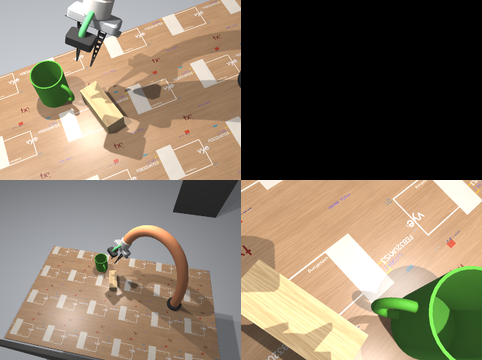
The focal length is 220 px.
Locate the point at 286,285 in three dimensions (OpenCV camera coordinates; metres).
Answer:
(-0.075, 0.015, 0.224)

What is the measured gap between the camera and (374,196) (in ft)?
1.06

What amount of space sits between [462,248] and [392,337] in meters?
0.17

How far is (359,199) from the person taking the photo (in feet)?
1.05

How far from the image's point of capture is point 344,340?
21.6 centimetres

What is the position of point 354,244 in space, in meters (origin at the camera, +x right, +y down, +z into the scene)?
(-0.010, -0.034, 0.298)

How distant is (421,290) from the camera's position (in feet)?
0.69

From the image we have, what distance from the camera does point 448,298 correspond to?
0.27 metres

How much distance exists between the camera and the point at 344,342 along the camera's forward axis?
216 mm

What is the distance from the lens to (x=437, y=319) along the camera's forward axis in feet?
0.92

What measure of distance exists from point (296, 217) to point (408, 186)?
17.1 cm

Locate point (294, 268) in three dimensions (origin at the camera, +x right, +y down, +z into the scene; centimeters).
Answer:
(-8.2, -0.2, 27.7)

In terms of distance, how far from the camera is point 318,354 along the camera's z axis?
0.21 m

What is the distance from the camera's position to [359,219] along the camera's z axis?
0.31 m
